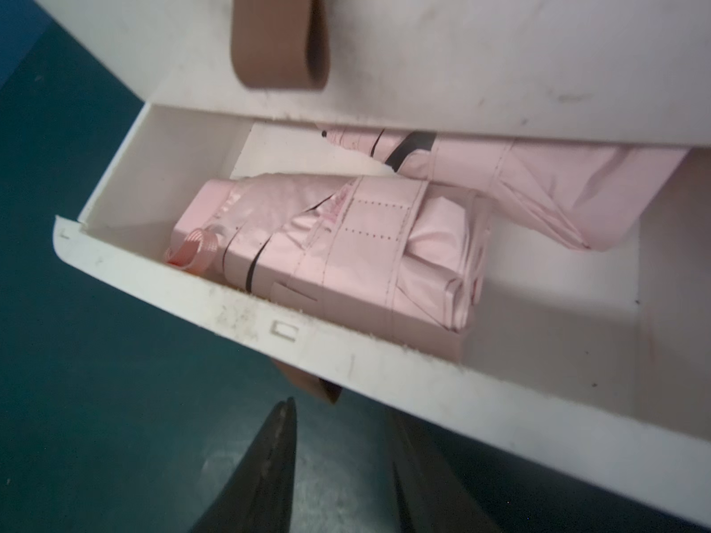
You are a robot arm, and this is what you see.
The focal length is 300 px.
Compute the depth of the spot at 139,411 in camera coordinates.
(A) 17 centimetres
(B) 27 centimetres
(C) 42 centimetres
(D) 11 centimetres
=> A
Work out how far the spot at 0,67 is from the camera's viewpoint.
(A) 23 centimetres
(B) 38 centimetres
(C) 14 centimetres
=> B
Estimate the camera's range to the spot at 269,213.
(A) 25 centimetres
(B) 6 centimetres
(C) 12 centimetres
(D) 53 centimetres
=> C
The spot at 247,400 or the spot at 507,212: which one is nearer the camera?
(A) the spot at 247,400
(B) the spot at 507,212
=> B
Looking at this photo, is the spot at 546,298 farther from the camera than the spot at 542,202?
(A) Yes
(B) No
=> A
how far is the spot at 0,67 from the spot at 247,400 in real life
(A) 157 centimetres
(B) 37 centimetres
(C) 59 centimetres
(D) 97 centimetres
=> C
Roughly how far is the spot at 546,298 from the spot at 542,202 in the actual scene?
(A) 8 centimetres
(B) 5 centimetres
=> B
